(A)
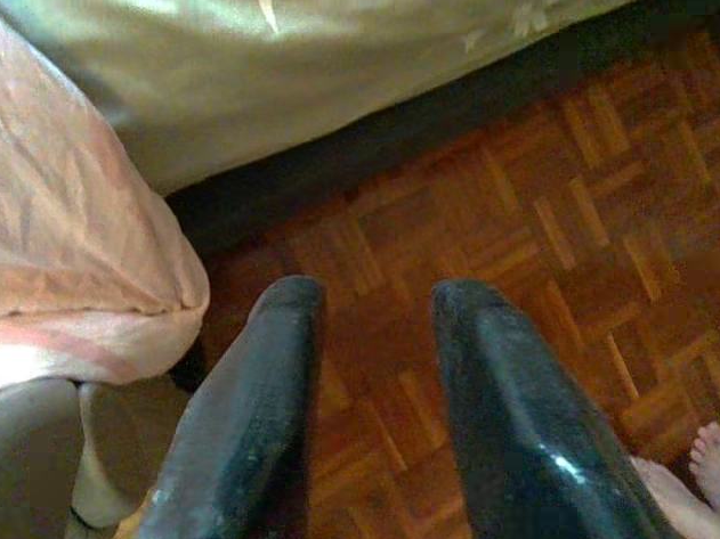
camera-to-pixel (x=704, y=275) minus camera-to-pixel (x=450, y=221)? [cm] The depth gap between pixel (x=450, y=221) and the farther pixel (x=704, y=275) is 14.6 cm.
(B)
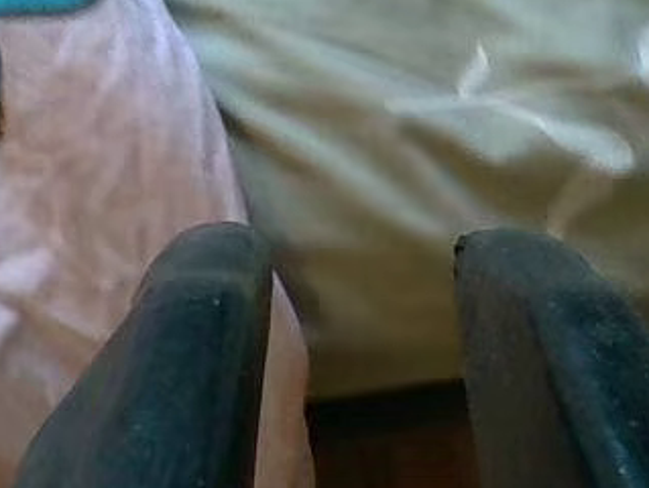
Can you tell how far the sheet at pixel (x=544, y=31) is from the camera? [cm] The sheet at pixel (x=544, y=31) sits 30.4 cm from the camera.
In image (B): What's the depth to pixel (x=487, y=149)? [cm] The distance between the lens and pixel (x=487, y=149) is 29.7 cm.
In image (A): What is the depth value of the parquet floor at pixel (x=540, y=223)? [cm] The depth of the parquet floor at pixel (x=540, y=223) is 80.0 cm.
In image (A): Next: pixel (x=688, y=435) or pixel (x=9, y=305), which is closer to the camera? Of pixel (x=688, y=435) and pixel (x=9, y=305), the camera is closer to pixel (x=9, y=305).
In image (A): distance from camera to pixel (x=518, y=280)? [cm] The camera sees pixel (x=518, y=280) at a depth of 78.2 cm.
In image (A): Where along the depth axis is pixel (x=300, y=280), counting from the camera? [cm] From the lens, pixel (x=300, y=280) is about 9.0 cm away.
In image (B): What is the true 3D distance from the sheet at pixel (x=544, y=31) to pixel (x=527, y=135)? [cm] A straight line from the sheet at pixel (x=544, y=31) to pixel (x=527, y=135) would be 4.1 cm long.
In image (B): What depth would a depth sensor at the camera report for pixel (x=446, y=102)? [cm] Pixel (x=446, y=102) lies at roughly 29.5 cm from the camera.
